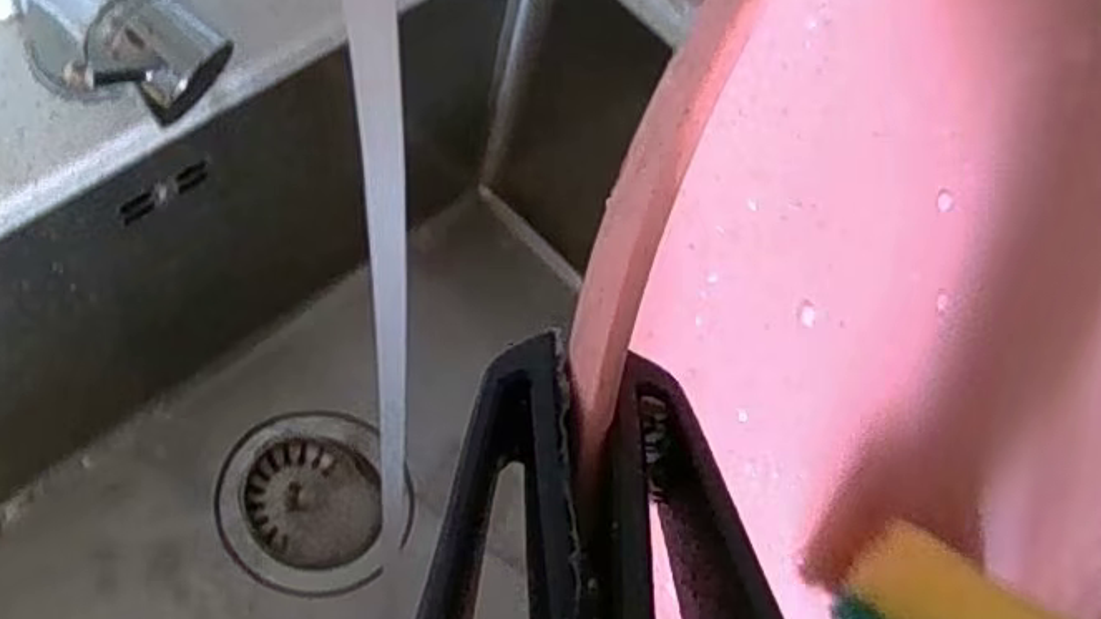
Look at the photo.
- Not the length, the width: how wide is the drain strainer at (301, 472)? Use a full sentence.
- A gripper closing on the drain strainer at (301, 472) needs an opening of about 97 millimetres.
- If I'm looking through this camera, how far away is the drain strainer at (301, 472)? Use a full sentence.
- The picture puts the drain strainer at (301, 472) at a depth of 660 millimetres.
